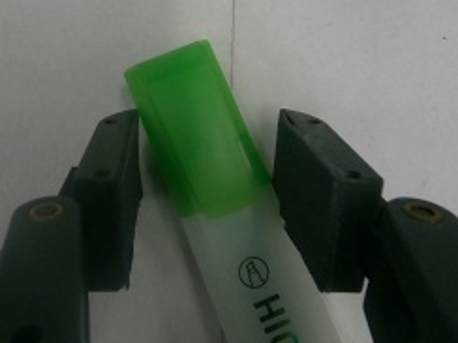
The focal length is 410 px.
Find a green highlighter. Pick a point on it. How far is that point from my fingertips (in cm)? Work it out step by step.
Where the fingertips would meet: at (204, 145), depth ≈ 11.2 cm
Green highlighter: at (265, 295), depth ≈ 9.0 cm
Forward = object depth - fingertip depth = 9.0 - 11.2 = -2.2 cm
Right of the fingertips ≈ 1.2 cm
Down from the fingertips ≈ 3.2 cm
Straight-line distance = √(forward² + right² + down²) = √((-2.2)² + 1.2² + 3.2²) = 4.1 cm
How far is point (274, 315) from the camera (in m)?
0.090
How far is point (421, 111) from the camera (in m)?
0.111
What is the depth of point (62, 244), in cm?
5.8
